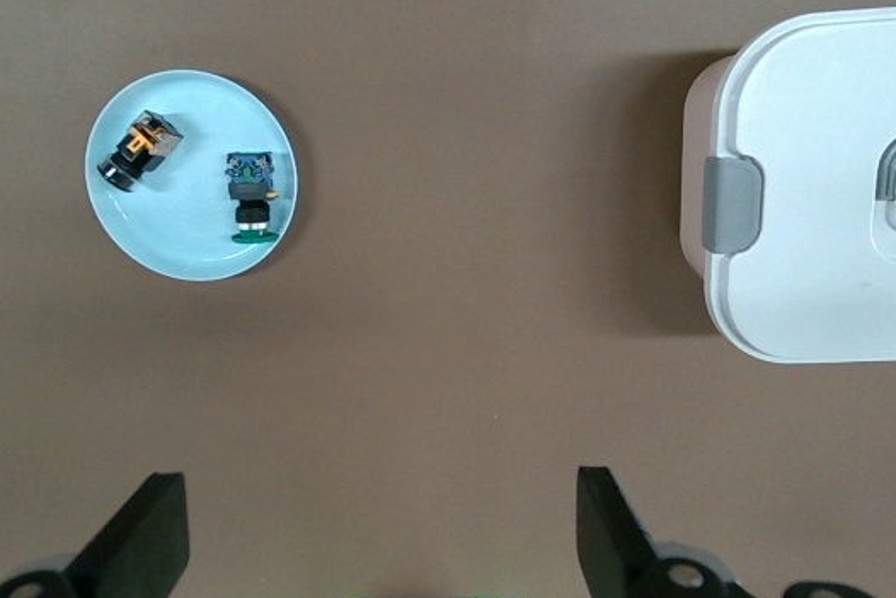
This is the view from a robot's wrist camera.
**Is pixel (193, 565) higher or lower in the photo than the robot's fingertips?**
lower

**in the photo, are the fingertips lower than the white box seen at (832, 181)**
yes

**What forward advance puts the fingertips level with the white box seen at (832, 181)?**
27.0 centimetres

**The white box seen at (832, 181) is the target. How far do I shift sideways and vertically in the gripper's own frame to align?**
right: 27.3 centimetres, then up: 7.2 centimetres

